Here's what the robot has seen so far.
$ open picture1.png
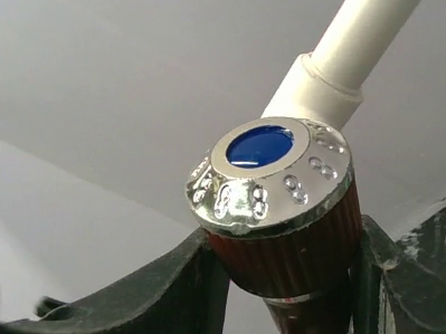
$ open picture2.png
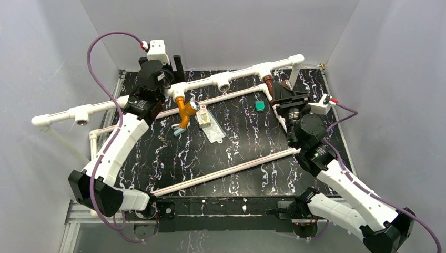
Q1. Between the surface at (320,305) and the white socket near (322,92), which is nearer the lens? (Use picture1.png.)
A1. The surface at (320,305)

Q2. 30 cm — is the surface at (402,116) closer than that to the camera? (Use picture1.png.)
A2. No

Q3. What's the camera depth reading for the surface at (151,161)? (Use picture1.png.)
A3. ~91.2 cm

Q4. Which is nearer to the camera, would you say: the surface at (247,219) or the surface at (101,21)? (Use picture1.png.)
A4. The surface at (247,219)

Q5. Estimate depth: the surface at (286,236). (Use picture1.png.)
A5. ~10.2 cm

